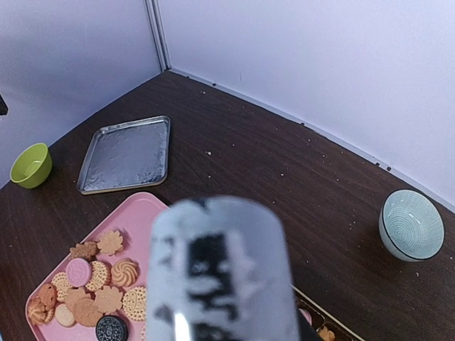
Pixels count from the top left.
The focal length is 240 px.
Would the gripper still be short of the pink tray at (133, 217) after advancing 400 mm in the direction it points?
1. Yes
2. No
2. No
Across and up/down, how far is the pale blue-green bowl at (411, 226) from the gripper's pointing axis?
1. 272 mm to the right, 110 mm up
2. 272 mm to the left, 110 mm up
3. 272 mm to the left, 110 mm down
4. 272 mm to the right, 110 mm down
4. 272 mm to the right, 110 mm down
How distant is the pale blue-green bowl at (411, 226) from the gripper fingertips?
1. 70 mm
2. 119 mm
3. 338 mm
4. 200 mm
3. 338 mm
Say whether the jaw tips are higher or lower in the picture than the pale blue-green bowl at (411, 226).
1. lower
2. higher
1. lower
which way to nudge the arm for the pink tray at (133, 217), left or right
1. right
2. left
2. left
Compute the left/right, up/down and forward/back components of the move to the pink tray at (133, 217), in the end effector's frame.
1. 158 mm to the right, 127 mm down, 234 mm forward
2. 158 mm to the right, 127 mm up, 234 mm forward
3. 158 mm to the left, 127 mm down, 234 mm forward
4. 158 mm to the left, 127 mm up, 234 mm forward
3. 158 mm to the left, 127 mm down, 234 mm forward
